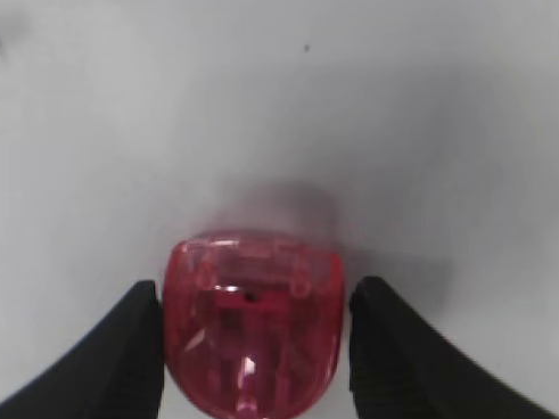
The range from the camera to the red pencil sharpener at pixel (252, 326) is 11.3 cm.
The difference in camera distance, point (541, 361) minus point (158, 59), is 2.7 cm.
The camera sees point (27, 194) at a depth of 12.2 cm.
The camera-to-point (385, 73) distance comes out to 10.7 cm.
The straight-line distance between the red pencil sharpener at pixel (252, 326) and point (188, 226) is 2.7 cm.
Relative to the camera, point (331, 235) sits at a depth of 12.3 cm.
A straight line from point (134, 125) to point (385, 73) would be 5.2 cm long.
